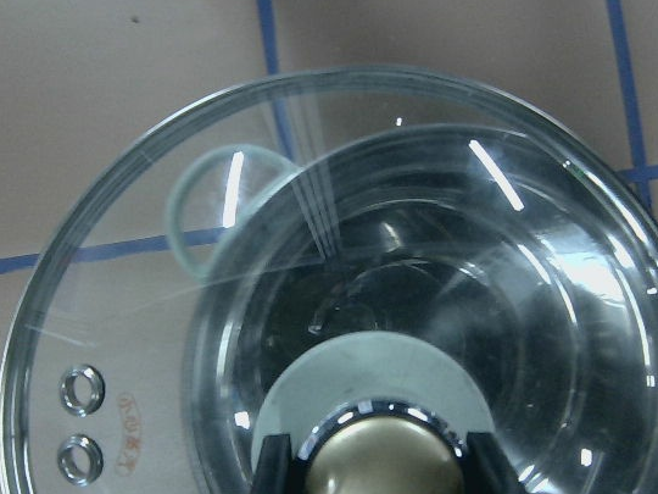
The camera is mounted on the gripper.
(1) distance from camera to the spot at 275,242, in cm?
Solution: approx. 22.6 cm
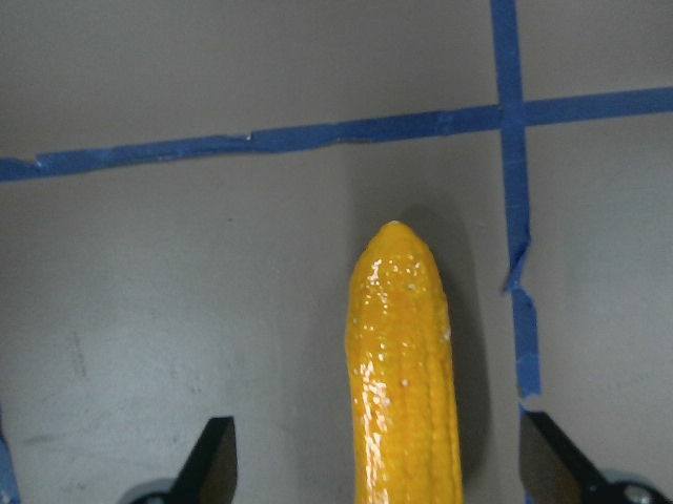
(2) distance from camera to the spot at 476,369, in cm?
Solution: approx. 21.2 cm
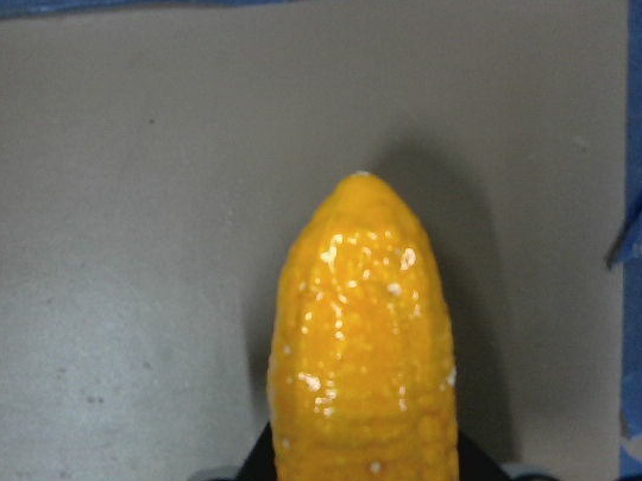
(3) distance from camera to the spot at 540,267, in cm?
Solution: approx. 13.8 cm
